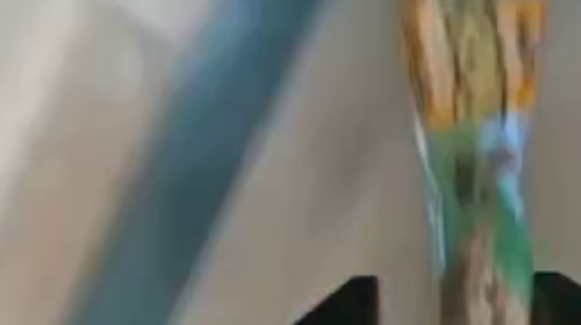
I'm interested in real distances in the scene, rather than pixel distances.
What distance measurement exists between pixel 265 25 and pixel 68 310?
0.09 m

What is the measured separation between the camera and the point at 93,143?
0.20 meters

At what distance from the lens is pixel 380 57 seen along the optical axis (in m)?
0.19

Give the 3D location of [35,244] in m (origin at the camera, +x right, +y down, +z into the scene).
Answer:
(-0.064, 0.021, 0.198)

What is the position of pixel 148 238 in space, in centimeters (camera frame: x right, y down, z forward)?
(-3.6, 2.0, 19.5)

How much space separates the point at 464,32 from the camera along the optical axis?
153 mm

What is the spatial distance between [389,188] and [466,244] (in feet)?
0.15

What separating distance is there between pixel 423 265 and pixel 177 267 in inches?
2.53

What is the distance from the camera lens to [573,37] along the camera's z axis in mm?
193

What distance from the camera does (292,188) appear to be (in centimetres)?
19.2

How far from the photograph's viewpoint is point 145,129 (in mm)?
194

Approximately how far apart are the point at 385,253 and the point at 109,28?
9.1 cm

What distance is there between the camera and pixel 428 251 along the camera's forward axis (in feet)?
0.63

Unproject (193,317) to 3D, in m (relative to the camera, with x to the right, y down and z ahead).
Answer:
(-0.025, 0.041, 0.196)

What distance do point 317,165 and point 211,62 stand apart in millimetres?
38

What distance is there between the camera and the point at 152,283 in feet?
0.64

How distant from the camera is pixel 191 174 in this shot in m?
0.19
